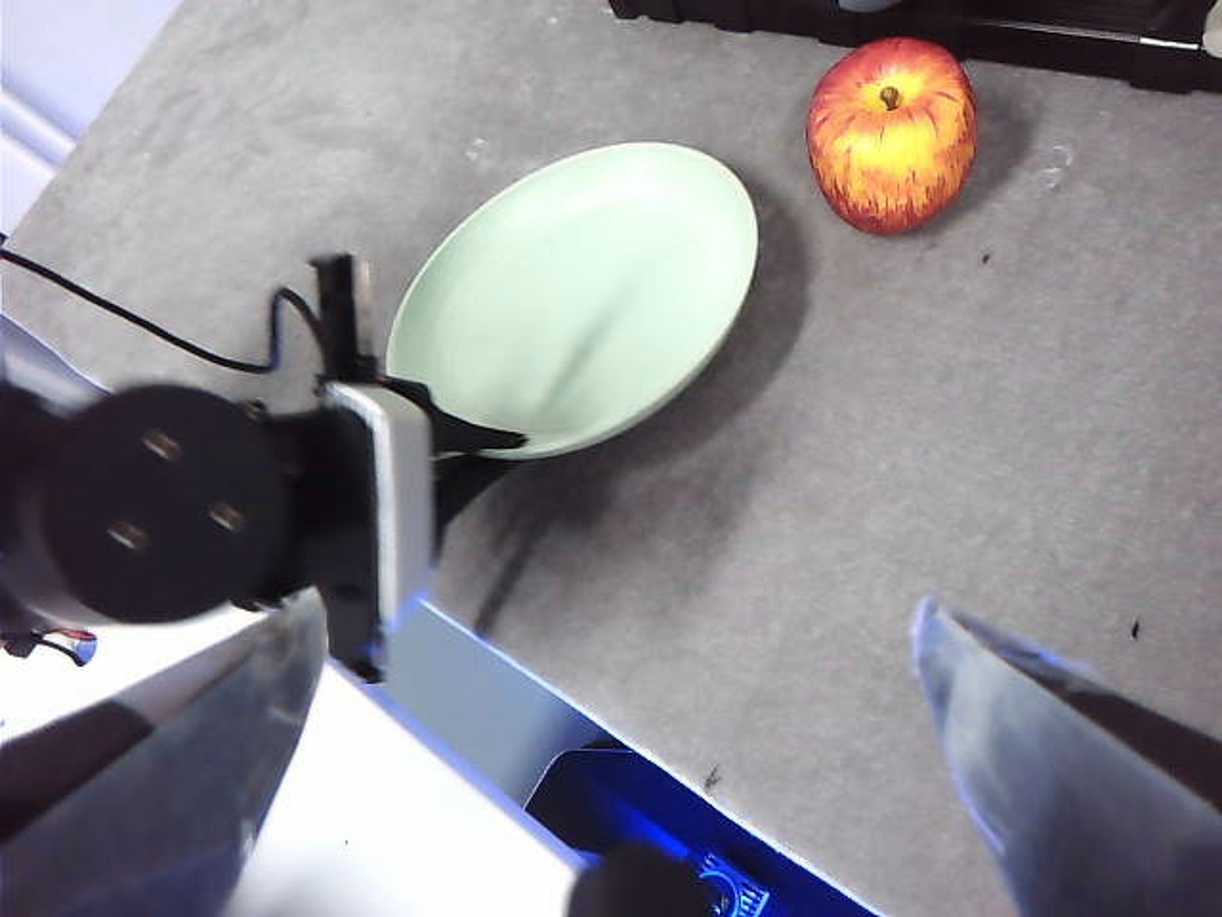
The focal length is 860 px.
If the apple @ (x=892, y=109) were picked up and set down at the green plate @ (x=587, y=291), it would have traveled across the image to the left.
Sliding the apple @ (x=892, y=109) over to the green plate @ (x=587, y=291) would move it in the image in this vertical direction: down.
